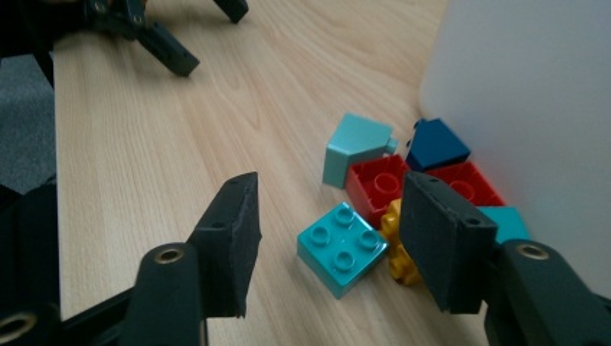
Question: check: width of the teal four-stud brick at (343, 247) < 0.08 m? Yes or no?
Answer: yes

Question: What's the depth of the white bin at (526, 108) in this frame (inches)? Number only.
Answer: 5.4

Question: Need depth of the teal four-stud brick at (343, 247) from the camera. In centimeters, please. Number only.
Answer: 14.5

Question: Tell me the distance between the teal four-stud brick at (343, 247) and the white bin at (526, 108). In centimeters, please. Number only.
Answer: 10.2

